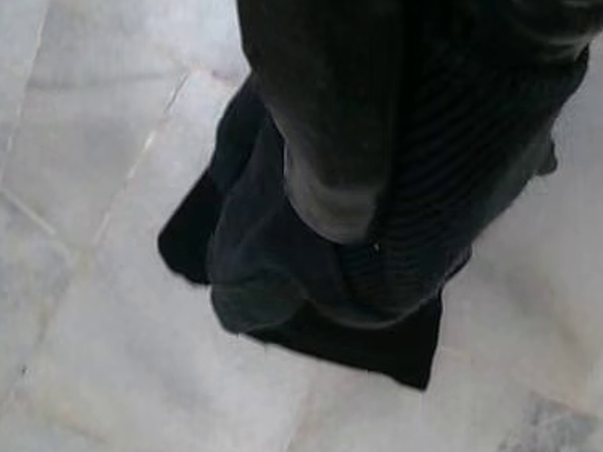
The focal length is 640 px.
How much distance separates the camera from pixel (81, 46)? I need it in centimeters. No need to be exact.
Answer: Roughly 62 centimeters.
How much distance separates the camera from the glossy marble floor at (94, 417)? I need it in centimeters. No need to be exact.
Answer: Roughly 65 centimeters.
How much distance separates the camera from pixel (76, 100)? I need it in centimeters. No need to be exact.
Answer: Roughly 63 centimeters.
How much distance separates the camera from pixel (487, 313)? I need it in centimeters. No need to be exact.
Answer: Roughly 62 centimeters.
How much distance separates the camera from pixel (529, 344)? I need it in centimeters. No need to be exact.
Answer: Roughly 62 centimeters.
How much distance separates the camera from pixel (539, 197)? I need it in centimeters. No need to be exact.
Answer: Roughly 61 centimeters.
